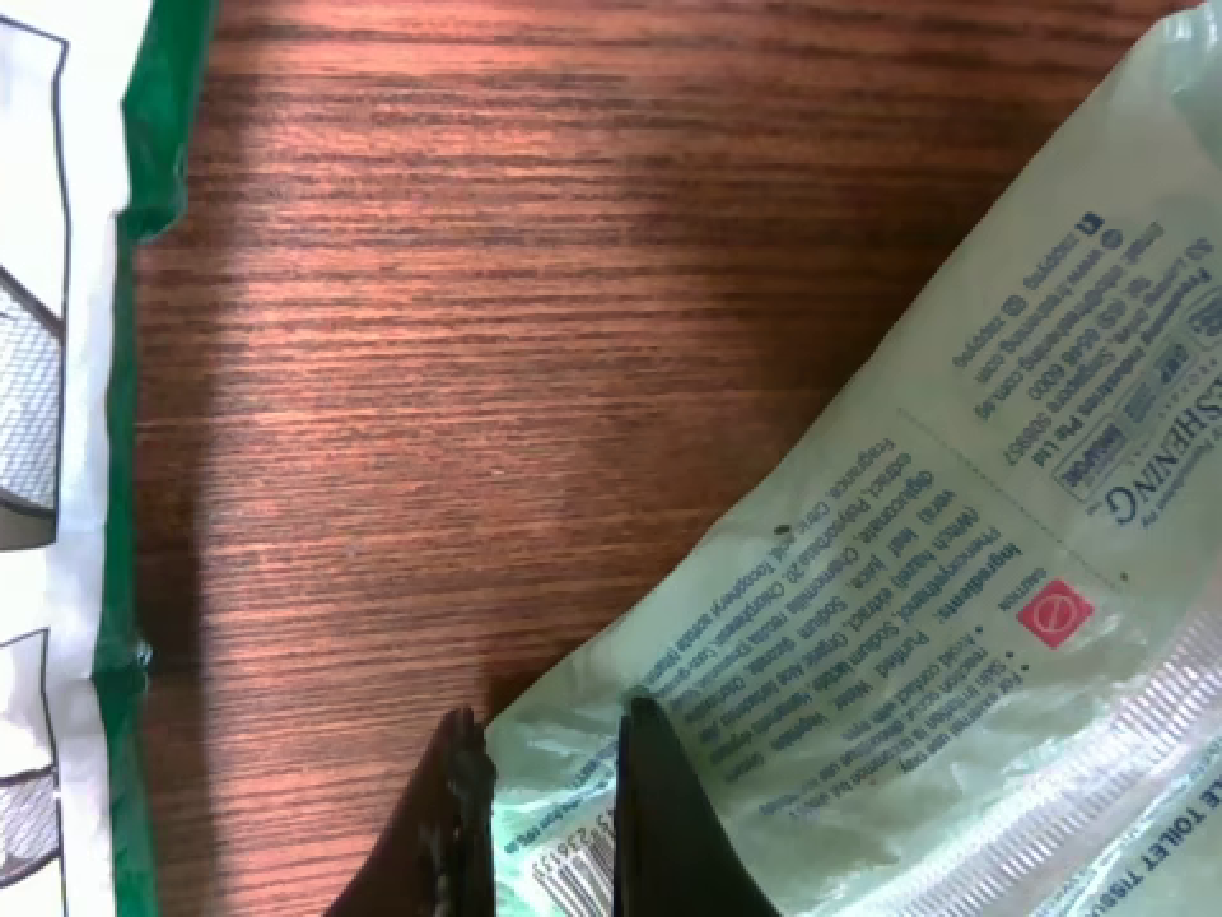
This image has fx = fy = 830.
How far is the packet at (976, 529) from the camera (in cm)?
9.1
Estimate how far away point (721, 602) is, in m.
0.095
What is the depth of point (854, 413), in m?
0.093
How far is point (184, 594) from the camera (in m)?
0.089
